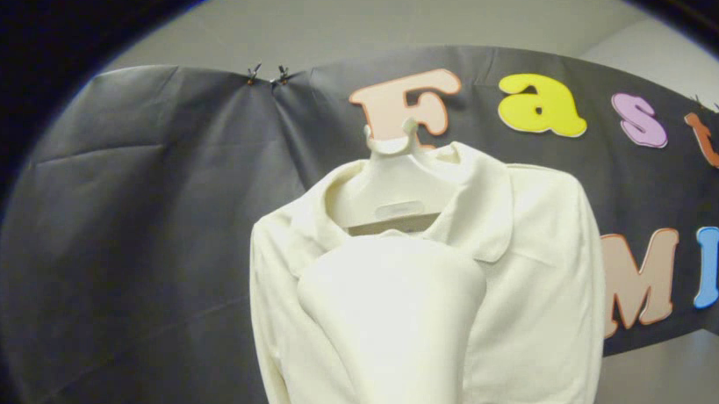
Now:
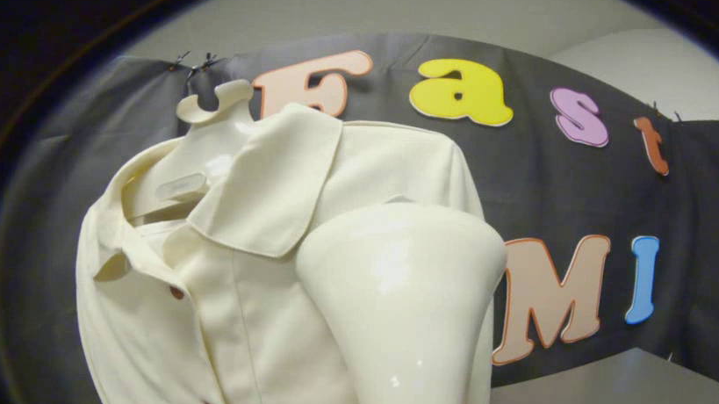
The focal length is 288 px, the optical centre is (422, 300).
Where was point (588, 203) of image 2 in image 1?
[657, 199]
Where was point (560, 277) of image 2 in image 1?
[638, 266]
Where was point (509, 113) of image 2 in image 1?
[583, 124]
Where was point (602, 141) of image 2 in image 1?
[662, 142]
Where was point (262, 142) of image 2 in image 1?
[470, 184]
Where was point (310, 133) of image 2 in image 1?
[492, 175]
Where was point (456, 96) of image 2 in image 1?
[537, 110]
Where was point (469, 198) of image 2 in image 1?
[589, 220]
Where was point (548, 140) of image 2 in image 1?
[617, 144]
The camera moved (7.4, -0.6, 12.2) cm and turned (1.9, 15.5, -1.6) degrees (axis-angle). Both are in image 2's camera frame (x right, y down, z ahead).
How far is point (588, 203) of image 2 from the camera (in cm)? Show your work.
Match in image 1: (657, 199)
Lens distortion: too large to triangulate
Depth ~ 57.3 cm
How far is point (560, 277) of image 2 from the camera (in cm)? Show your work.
Match in image 1: (638, 266)
Lens distortion: too large to triangulate
Depth ~ 59.7 cm
